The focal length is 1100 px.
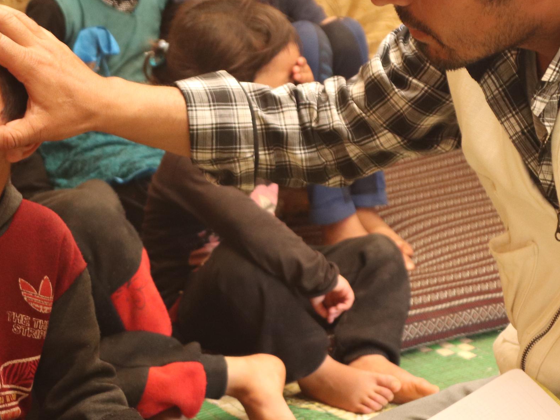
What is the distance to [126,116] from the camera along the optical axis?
1.37 m

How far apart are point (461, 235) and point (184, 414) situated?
104cm

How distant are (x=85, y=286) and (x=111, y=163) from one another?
0.91 meters

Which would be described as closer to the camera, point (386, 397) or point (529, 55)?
point (529, 55)

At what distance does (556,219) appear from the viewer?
1.22 metres

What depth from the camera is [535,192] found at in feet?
4.02

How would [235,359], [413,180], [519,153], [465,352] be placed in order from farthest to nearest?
[413,180] > [465,352] > [235,359] > [519,153]

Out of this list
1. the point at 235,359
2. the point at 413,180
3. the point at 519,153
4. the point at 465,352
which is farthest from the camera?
the point at 413,180

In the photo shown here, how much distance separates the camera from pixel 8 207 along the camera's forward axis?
133 centimetres

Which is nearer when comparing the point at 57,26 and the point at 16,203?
the point at 16,203

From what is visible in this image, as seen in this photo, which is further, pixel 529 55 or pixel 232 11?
pixel 232 11

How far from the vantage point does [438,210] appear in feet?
8.45

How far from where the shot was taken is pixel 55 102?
51.4 inches

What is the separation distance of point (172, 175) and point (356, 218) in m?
0.53

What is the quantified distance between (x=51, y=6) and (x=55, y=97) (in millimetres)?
1131

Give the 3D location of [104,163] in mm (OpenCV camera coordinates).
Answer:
(-356, -95, 2252)

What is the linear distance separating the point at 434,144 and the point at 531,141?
0.25m

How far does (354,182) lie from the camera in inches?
84.4

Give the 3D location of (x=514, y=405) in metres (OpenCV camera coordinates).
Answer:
(0.26, 0.22, 1.24)

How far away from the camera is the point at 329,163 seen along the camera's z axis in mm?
1460

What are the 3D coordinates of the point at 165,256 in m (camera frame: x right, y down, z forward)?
(-0.22, 0.09, 2.09)

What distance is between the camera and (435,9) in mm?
1134

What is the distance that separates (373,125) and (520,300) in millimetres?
298
